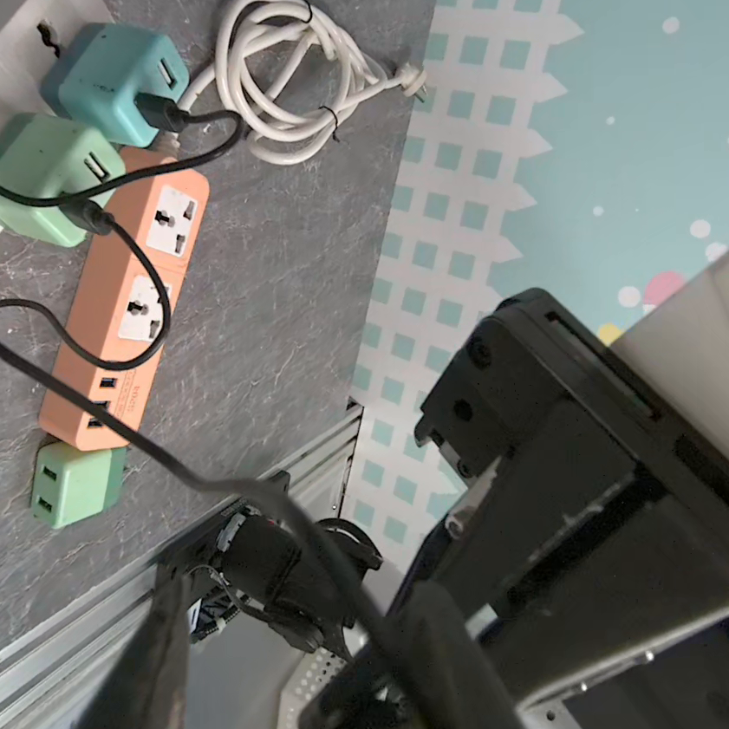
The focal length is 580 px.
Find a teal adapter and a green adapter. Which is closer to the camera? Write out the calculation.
Teal adapter: pixel (117, 63), depth ≈ 22.6 cm
Green adapter: pixel (76, 478), depth ≈ 32.3 cm
Compare the depths: 22.6 < 32.3
Closer: teal adapter
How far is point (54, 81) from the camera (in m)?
0.237
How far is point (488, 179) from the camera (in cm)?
71.6
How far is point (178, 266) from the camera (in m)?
0.347
